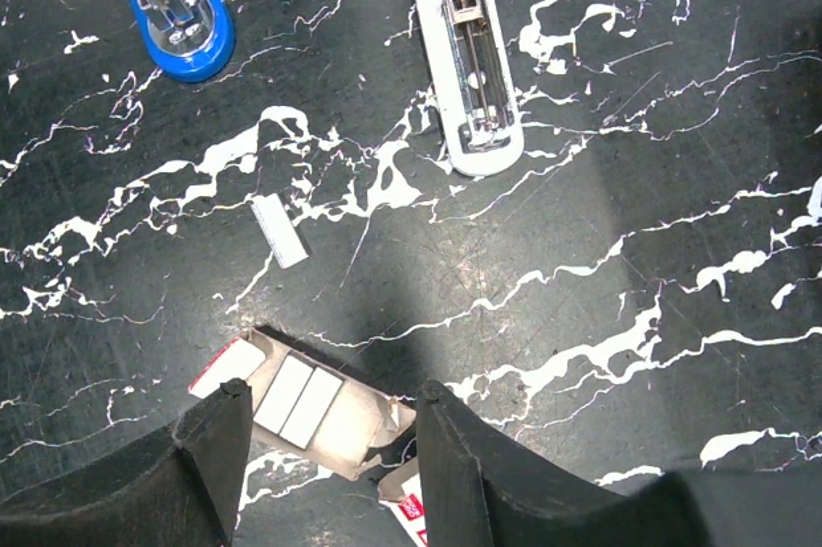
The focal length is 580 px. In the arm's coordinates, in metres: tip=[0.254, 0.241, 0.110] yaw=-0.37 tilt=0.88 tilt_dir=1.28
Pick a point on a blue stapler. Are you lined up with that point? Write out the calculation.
Blue stapler: at (188, 36)
Going straight down, the gripper lands at: (358, 365)
Error right in the picture ≈ -0.069 m
Error up in the picture ≈ 0.137 m
Picture right, in the arm's axes = (cos(yaw), sin(yaw)) = (cos(-0.37), sin(-0.37)) = (0.932, -0.362)
Picture up, in the arm's axes = (-sin(yaw), cos(yaw)) = (0.362, 0.932)
Move = error right × picture right + error up × picture up = -0.069 × (0.932, -0.362) + 0.137 × (0.362, 0.932) = (-0.015, 0.153) m
Goal = tip + move = (0.254, 0.241) + (-0.015, 0.153) = (0.239, 0.394) m
Distance to move = √((-0.015)² + 0.153²) = 0.154 m
Lined up (within 0.02 m)? 0.154 ≥ 0.02, so no
